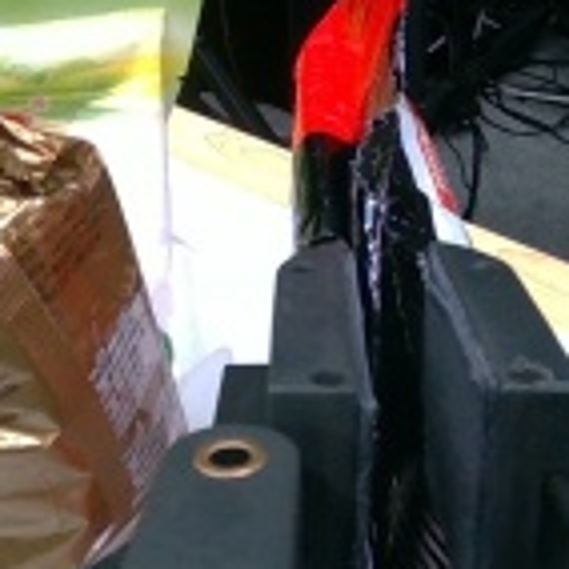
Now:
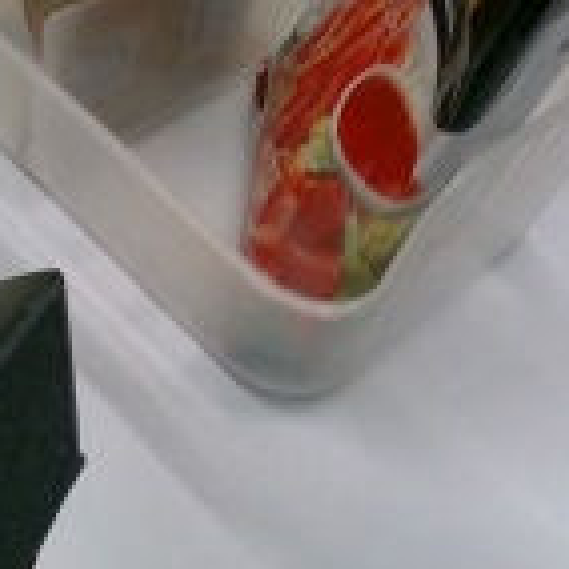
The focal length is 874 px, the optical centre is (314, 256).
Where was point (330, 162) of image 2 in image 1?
out of view
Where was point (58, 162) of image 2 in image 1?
out of view
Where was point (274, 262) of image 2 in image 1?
out of view
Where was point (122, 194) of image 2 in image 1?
out of view
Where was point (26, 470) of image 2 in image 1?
on the gripper
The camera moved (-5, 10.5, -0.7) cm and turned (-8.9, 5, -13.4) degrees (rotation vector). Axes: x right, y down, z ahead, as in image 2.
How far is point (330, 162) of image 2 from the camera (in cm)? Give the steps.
Match in image 1: out of view, so can't triangulate
Depth ≈ 19.9 cm
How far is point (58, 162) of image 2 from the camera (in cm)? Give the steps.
Match in image 1: out of view, so can't triangulate
Depth ≈ 24.2 cm
